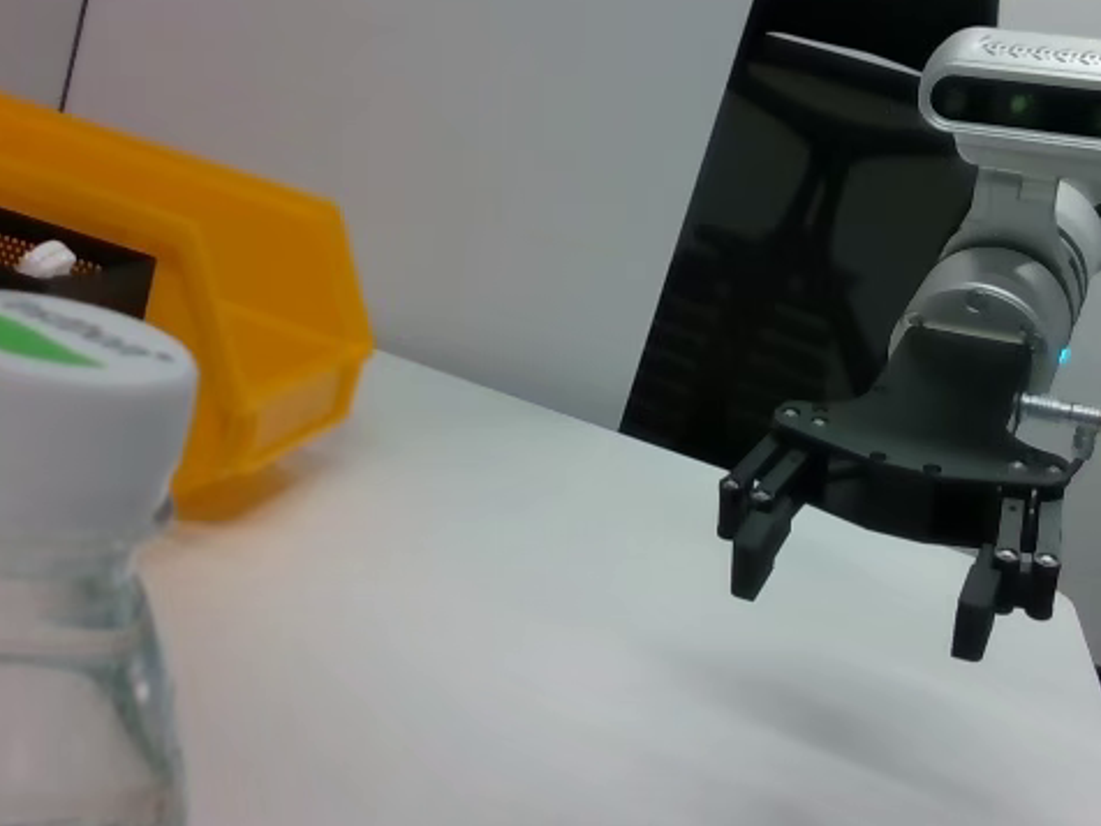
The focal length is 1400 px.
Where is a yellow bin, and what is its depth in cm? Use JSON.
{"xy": [253, 290], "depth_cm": 64.8}
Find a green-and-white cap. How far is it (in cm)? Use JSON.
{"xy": [38, 410], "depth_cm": 14.7}
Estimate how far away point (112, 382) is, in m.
0.151
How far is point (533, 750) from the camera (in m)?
0.461
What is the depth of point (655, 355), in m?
1.797
